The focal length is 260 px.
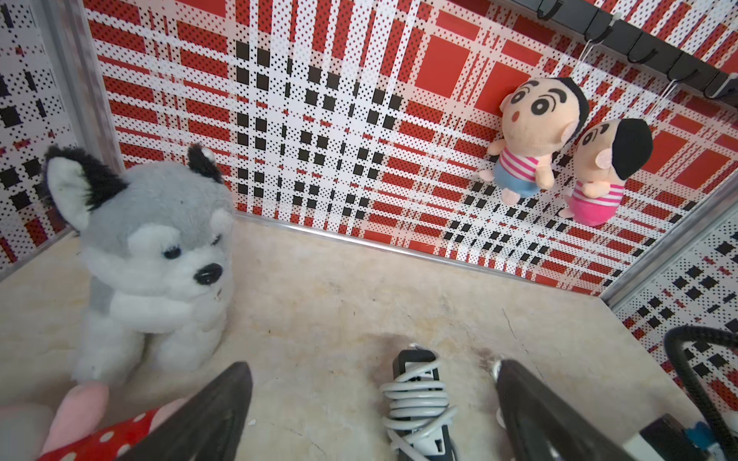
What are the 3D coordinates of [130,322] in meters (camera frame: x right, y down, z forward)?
(-0.229, 0.083, 0.244)

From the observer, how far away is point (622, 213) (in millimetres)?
604

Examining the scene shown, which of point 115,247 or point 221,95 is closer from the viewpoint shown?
point 115,247

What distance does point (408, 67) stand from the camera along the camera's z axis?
427mm

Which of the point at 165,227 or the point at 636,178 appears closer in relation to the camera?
the point at 165,227

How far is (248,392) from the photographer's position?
9.3 centimetres

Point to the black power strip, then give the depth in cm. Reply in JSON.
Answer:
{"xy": [415, 359], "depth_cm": 32.2}

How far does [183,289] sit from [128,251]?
0.154ft

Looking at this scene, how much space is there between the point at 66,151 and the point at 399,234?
21.31 inches

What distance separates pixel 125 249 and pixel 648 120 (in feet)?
2.567

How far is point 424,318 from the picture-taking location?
464 millimetres

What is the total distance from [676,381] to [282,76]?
1.019 m

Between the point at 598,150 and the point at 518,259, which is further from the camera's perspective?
the point at 518,259

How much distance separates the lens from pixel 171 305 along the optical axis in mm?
242

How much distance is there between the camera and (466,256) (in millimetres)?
675

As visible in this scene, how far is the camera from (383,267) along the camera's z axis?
535 mm

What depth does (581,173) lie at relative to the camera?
18.34 inches

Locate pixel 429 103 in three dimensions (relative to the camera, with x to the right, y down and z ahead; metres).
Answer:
(0.100, -0.207, 0.463)
